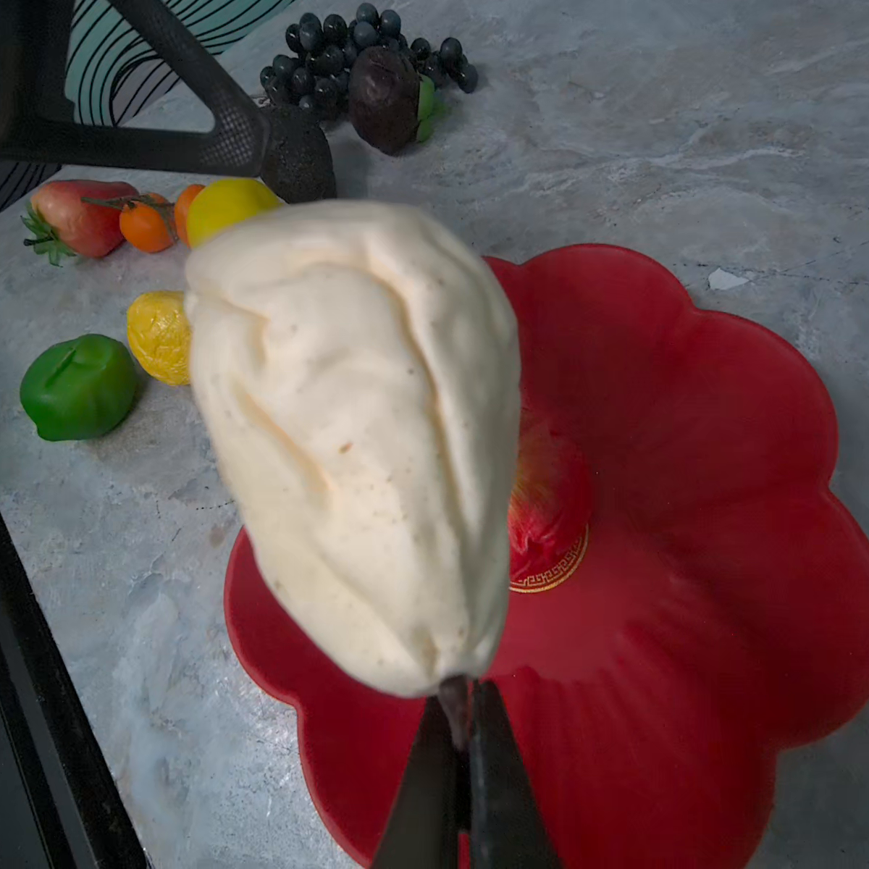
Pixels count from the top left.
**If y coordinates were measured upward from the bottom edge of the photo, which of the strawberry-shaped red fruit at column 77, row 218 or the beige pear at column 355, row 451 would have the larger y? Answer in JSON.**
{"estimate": "the strawberry-shaped red fruit"}

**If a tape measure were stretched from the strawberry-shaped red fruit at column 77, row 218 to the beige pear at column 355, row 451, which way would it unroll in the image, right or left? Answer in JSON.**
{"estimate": "right"}

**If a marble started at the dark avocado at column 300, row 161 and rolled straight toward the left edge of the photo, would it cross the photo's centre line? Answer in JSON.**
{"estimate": "no"}

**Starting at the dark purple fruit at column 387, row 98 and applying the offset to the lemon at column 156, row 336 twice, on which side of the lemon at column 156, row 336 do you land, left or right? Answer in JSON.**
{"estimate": "left"}

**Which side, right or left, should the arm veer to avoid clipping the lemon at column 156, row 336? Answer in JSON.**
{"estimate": "right"}

